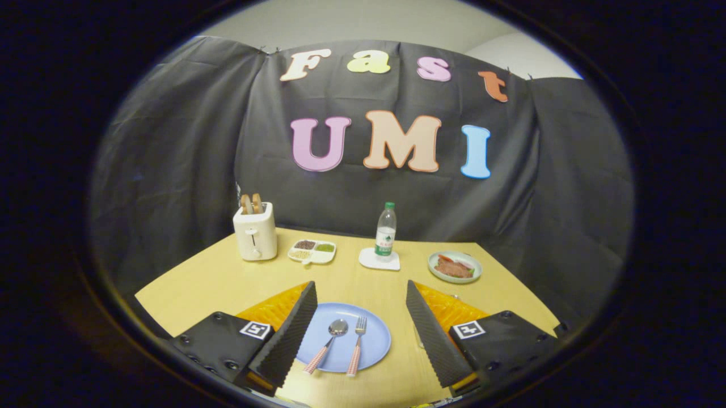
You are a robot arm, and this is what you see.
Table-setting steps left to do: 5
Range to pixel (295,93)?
703 mm.
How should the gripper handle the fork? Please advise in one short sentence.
Grasp the fork gently by its handle and keep clear of the tines.
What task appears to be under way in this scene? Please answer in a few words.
Setting or serving a meal
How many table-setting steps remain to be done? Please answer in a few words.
5 steps
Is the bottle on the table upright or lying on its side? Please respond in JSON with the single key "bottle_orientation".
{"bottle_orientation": "upright"}
